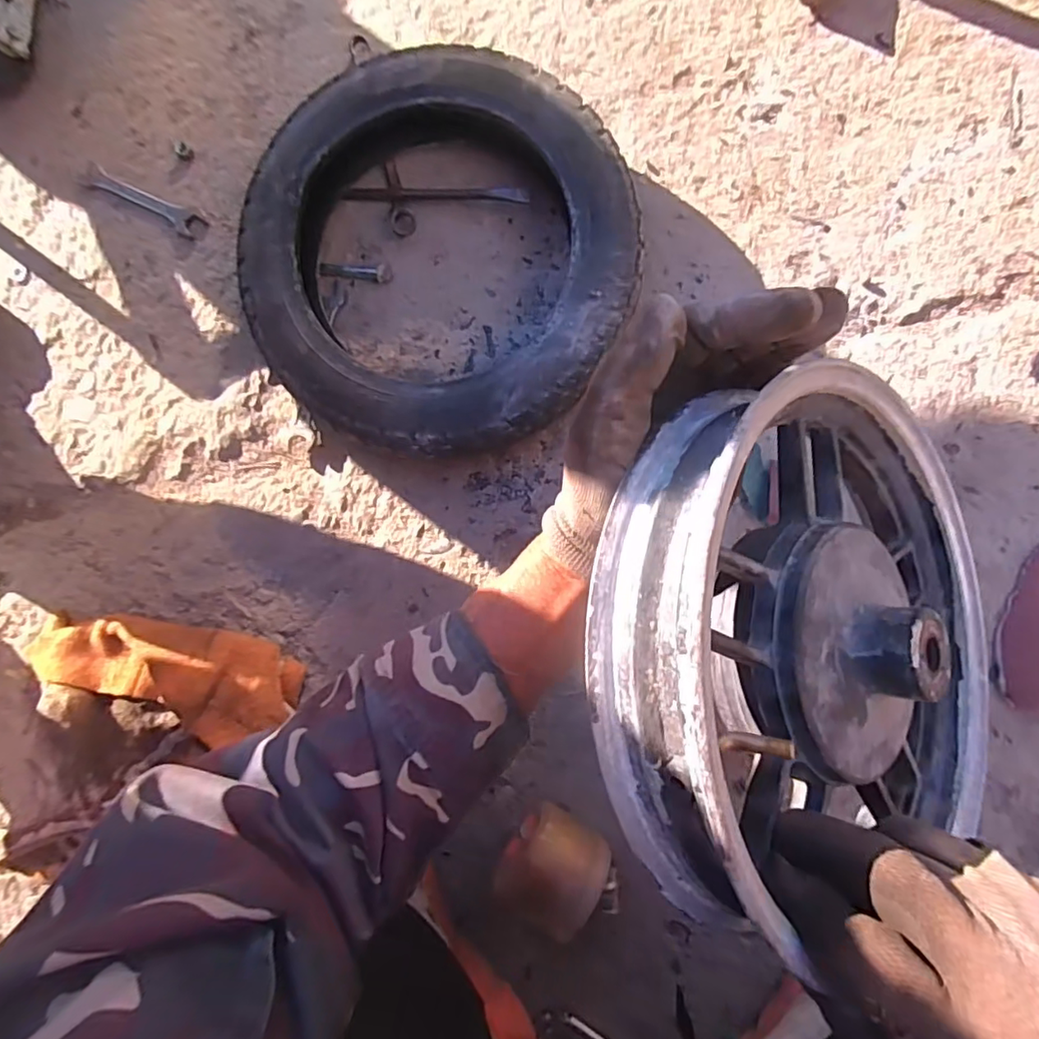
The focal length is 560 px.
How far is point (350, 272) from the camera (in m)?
0.563
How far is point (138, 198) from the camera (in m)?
0.598
